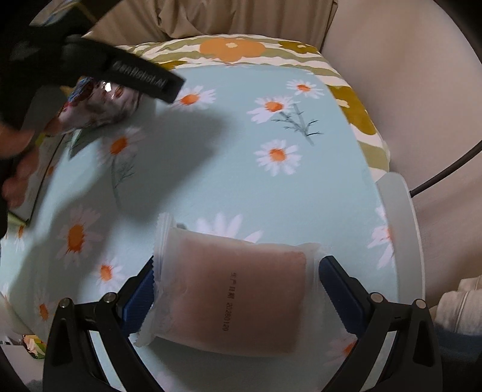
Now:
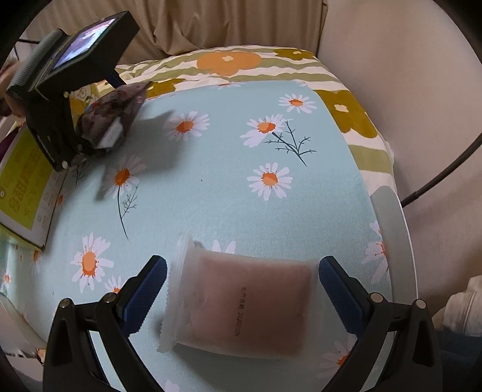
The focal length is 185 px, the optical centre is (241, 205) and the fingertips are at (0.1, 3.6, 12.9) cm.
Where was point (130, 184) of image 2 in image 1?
[127, 152]
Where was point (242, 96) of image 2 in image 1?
[250, 76]
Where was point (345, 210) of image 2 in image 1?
[352, 193]
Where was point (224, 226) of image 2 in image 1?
[230, 199]
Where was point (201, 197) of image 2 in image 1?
[205, 167]
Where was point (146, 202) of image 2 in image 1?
[145, 170]
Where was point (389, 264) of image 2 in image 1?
[394, 250]
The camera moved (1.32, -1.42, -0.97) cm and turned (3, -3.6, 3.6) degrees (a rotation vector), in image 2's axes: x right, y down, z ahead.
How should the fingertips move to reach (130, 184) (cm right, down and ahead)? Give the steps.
In image 1: (127, 152)
Lens distortion: too large to triangulate
Depth by eye ~ 17.0 cm
Right of the camera ~ -11.7 cm
Down from the camera ~ -2.2 cm
Offset = (right, down, depth) - fingertips = (-11.7, -2.2, 17.0) - (0.1, 3.6, 12.9) = (-11.8, -5.8, 4.1) cm
Would the fingertips close on that exact spot? no
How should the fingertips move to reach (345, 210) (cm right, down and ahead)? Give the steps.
In image 1: (352, 193)
Lens distortion: too large to triangulate
Depth by eye ~ 14.4 cm
Right of the camera ~ 9.2 cm
Down from the camera ~ 0.5 cm
Offset = (right, down, depth) - fingertips = (9.2, 0.5, 14.4) - (0.1, 3.6, 12.9) = (9.1, -3.1, 1.5) cm
Would the fingertips close on that exact spot? no
